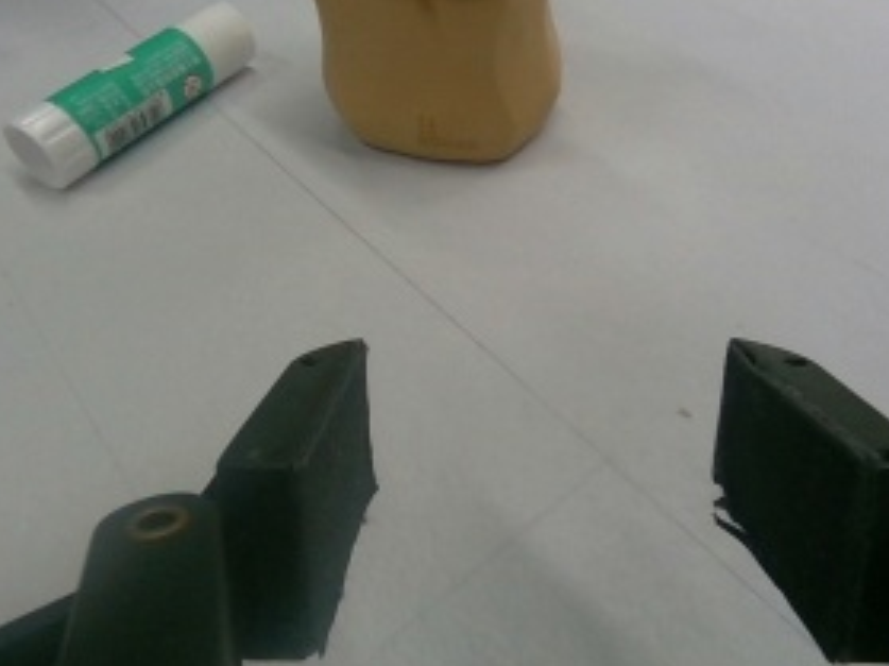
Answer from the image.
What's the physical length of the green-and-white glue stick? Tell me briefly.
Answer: About 9.5 centimeters, I think.
